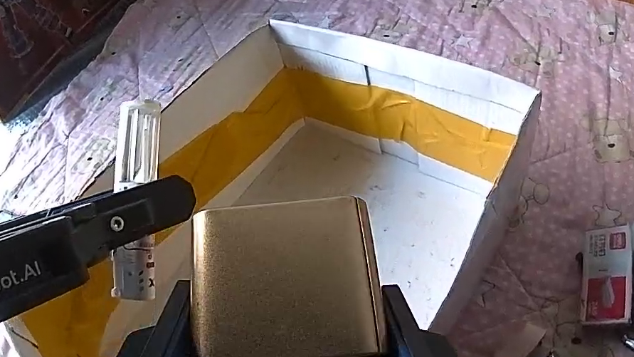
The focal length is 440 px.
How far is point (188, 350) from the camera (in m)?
0.097
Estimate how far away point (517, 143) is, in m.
0.211
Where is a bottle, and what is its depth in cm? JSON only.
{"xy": [139, 153], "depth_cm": 16.8}
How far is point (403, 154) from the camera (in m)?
0.361
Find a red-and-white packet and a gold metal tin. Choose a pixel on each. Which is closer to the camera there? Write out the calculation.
Red-and-white packet: pixel (606, 278), depth ≈ 23.0 cm
Gold metal tin: pixel (284, 288), depth ≈ 10.0 cm
Compare the depths: 10.0 < 23.0
Closer to the camera: gold metal tin
